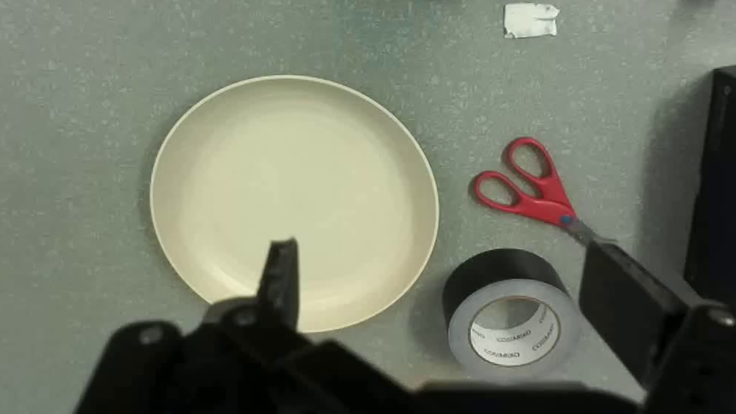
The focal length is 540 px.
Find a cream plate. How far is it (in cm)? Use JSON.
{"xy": [295, 186], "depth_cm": 49.5}
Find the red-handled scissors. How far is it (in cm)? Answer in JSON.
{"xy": [545, 205], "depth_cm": 48.1}
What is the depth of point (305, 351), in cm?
9.7
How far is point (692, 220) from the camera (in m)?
0.485
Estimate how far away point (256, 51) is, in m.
0.447
